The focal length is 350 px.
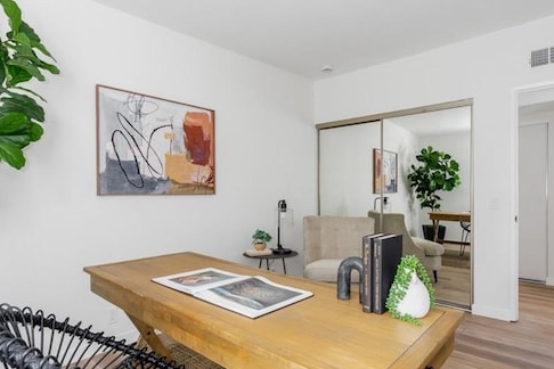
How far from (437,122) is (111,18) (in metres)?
3.09

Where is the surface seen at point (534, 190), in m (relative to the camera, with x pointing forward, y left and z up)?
(4.46, -3.24, -0.09)

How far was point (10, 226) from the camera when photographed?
6.79 feet

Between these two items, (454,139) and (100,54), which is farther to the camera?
(454,139)

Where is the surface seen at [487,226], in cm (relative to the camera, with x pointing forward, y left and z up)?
(324, -194, -39)

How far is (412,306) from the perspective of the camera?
1107 millimetres

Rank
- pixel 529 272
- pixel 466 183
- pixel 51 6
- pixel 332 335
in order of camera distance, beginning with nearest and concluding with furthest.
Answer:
pixel 332 335, pixel 51 6, pixel 466 183, pixel 529 272

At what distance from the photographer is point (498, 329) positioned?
2916 mm

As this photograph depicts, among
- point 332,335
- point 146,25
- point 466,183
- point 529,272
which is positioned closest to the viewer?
point 332,335

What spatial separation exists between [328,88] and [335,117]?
39cm

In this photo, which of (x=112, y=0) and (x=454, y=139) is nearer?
(x=112, y=0)

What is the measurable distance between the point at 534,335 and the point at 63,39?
4197 millimetres

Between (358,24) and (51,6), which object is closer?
(51,6)

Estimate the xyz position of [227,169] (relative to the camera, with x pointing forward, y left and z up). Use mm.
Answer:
(3364, 488, 145)

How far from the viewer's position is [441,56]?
351cm

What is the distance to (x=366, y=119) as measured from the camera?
13.2 ft

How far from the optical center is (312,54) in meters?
3.60

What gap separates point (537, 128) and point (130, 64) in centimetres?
475

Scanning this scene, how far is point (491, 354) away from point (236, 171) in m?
2.56

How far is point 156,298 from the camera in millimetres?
1311

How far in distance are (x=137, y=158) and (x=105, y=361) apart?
149cm

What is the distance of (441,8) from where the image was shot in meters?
2.78

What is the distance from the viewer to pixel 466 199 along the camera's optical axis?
3407 mm
